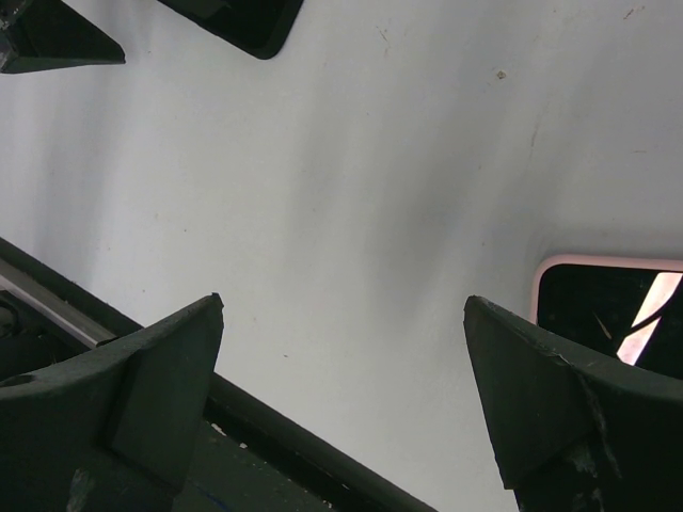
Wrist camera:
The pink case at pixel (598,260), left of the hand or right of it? Right
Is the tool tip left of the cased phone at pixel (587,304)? Yep
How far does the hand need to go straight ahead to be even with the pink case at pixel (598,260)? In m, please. 0.043 metres
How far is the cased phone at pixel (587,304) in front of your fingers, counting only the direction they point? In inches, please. 1.1 inches
